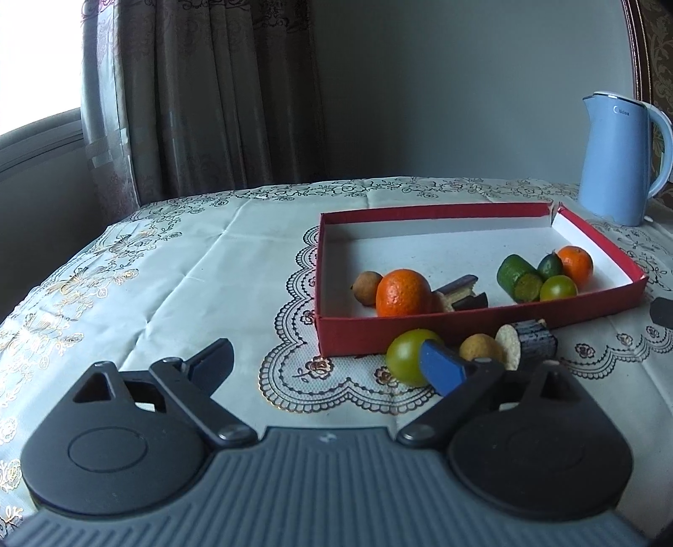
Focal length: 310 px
In this photo, of the large orange at pixel <403, 293> and the small brown round fruit at pixel <365, 285>, the more distant one is the small brown round fruit.
Measured from the camera, the round green fruit at pixel <403, 363> is 16.5 cm away.
Side to side, the width of the large orange at pixel <403, 293> is about 3.6 cm.
